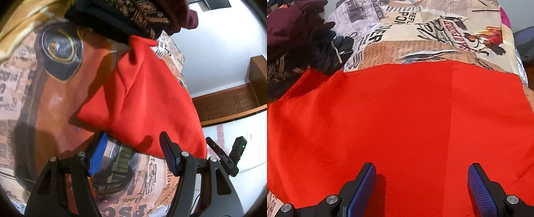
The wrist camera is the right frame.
The image puts the dark backpack at pixel x=533, y=42 at a depth of 933 mm.
Taking depth into account, the spot at pixel x=447, y=156 and the dark backpack at pixel x=533, y=42 are 1380 mm apart.
Measured in 3D, the distance from the spot at pixel x=401, y=65 to the spot at pixel x=515, y=117 is 211 mm.
